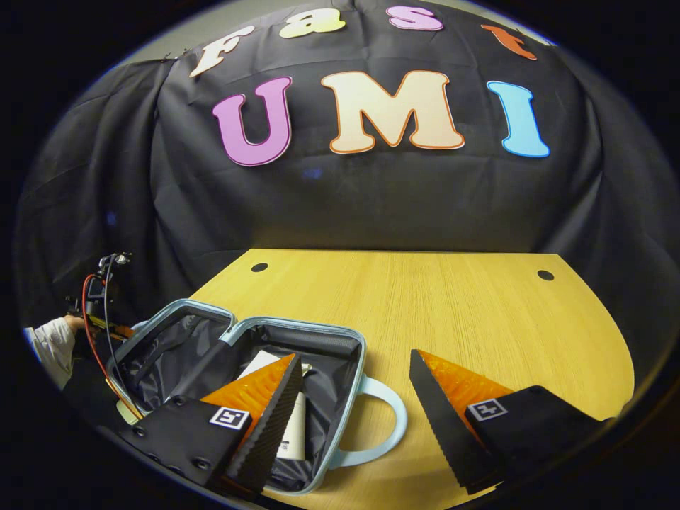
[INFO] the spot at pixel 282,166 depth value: 24.5 inches
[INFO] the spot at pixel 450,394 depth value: 3.2 inches
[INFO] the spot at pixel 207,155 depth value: 25.1 inches
